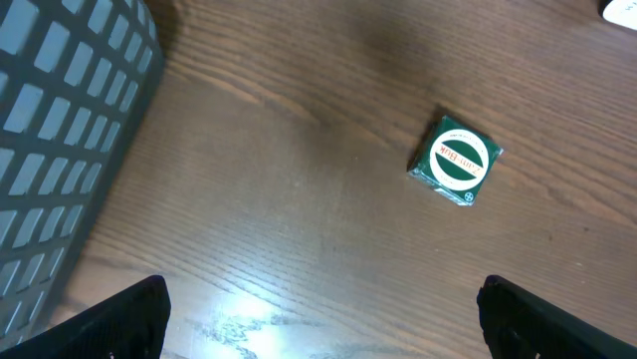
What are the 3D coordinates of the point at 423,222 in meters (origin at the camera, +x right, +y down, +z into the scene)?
(0.101, 0.042, 0.319)

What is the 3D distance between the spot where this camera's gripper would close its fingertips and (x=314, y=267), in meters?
0.22

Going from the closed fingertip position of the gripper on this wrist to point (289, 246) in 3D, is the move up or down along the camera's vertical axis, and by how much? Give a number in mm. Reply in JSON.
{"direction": "down", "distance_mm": 30}

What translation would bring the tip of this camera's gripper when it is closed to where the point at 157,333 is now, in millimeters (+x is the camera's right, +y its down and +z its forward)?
(-45, 9, -5)

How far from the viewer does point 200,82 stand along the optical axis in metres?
0.32

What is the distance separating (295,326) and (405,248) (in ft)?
0.43

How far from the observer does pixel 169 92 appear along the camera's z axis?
321mm

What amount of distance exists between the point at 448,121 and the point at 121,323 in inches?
11.65

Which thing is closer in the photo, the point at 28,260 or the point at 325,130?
the point at 28,260

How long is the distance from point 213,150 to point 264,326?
0.18 m

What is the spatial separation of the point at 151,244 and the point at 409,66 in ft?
1.02

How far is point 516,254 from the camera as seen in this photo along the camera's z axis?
1.046 feet

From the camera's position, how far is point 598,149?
0.33 m

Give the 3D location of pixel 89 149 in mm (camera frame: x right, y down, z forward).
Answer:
(-173, -23, 239)

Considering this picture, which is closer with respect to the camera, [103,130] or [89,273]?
[103,130]

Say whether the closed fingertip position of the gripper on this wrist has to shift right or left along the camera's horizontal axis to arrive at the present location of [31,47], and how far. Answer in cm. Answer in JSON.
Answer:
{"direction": "left", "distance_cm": 14.5}

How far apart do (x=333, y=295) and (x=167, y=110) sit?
24.4 centimetres

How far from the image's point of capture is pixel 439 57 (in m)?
0.33

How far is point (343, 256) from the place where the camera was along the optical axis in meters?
0.31

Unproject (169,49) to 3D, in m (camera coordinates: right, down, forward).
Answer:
(-0.153, -0.132, 0.325)

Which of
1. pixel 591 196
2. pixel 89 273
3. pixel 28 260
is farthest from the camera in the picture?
pixel 591 196

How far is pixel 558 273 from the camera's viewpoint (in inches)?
12.54

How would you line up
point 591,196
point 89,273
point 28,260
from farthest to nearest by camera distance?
point 591,196, point 89,273, point 28,260

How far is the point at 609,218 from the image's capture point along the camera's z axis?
0.33m

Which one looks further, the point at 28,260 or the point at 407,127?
the point at 407,127

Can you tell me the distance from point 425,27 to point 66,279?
431 millimetres

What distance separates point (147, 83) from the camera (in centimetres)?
29.1
